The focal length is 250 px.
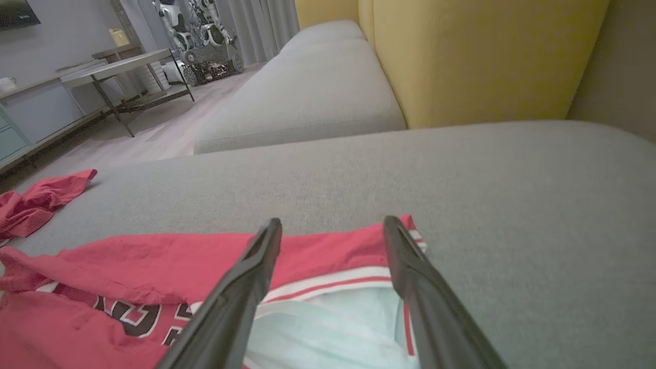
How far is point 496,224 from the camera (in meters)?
0.230

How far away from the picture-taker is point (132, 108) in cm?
223.9

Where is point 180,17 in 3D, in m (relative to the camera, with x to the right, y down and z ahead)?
(-1.828, -2.315, 3.018)

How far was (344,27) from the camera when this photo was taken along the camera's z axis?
6.349 feet

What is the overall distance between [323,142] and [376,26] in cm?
107.0

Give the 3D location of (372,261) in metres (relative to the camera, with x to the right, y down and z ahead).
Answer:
(0.035, 0.044, 0.197)

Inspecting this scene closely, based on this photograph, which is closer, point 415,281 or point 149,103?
point 415,281

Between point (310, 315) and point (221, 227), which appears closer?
point (310, 315)

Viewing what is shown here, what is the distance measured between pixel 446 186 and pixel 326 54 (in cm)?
101.0

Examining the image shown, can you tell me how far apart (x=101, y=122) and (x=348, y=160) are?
3.253 m

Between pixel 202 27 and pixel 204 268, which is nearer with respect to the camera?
pixel 204 268

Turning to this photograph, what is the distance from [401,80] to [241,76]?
2.903m

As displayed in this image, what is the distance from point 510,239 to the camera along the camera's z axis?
0.710ft

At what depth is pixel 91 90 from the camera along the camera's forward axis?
2.156 m

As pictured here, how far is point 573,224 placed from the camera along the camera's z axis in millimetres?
219

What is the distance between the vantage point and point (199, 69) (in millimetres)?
2949

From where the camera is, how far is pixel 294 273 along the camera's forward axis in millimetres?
206
